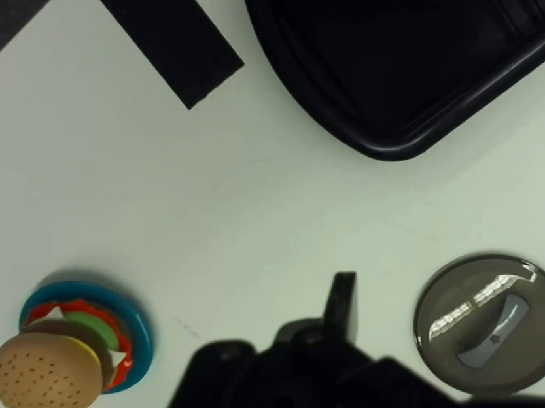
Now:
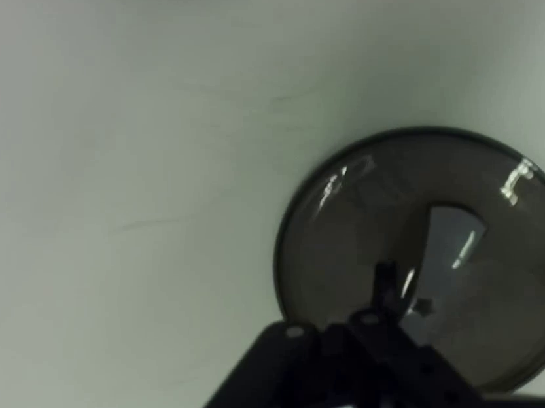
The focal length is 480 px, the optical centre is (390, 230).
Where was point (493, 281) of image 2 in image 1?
[510, 338]
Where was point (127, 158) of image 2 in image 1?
[345, 246]
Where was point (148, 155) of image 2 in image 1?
[356, 247]
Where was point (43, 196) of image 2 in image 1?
[291, 255]
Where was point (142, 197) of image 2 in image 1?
[345, 265]
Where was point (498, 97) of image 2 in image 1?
[531, 255]
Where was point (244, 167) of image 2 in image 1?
[403, 262]
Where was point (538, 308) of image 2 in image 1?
[529, 355]
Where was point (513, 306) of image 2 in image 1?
[517, 352]
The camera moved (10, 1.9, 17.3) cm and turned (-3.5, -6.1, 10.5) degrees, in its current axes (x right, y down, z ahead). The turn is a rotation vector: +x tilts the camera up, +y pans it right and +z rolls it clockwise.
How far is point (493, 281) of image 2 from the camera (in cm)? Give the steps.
In image 1: (510, 338)
Lens distortion: small
With the camera's turn undone = (510, 338) rotated by (3.5, 6.1, -10.5) degrees = (580, 282)
Disparity in x = 580 - 493 = 87 px
Pixels from centre = 580 - 390 = 190 px
Depth = (focal length × move right - pixels from centre × move ahead) / disparity = (480 × 10 - 190 × 17.3) / 87 = (4800 - 3287) / 87 = 1513 / 87 = 17.4 cm
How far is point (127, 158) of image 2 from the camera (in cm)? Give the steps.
In image 1: (345, 246)
Lens distortion: small
With the camera's turn undone = (345, 246) rotated by (3.5, 6.1, -10.5) degrees = (397, 220)
Disparity in x = 397 - 127 = 270 px
Pixels from centre = 397 - 390 = 7 px
Depth = (focal length × move right - pixels from centre × move ahead) / disparity = (480 × 10 - 7 × 17.3) / 270 = (4800 - 121.1) / 270 = 4678.9 / 270 = 17.3 cm
